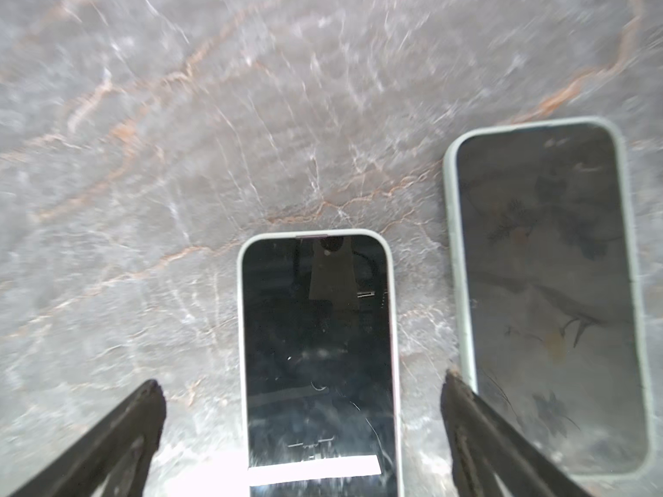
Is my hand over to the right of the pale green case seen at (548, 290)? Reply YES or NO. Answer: NO
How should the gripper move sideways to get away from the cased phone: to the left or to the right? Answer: left
